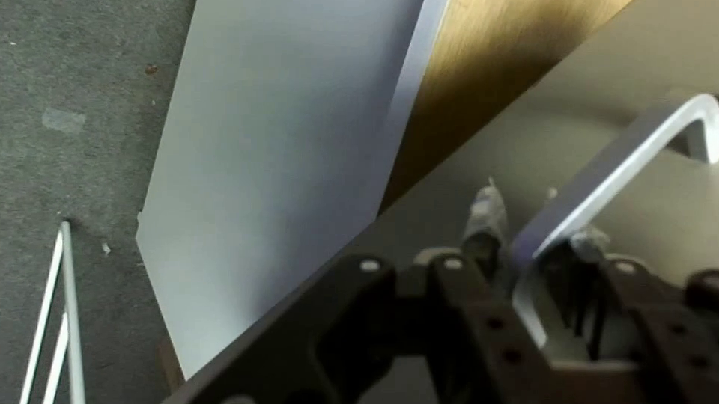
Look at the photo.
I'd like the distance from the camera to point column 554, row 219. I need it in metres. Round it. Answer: 0.14 m
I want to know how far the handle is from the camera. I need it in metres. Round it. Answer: 0.14 m
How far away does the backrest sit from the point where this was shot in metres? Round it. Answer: Not in frame
